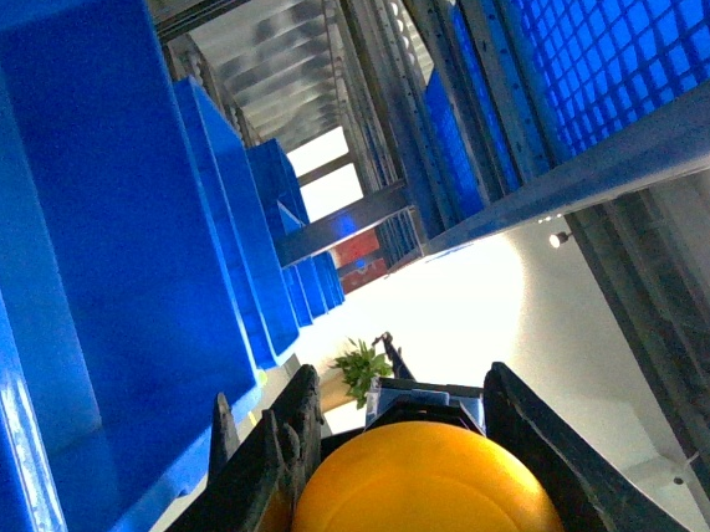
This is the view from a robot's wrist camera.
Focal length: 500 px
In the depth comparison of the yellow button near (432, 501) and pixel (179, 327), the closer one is the yellow button near (432, 501).
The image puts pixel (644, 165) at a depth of 0.233 metres.
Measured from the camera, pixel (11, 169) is 0.456 metres away.
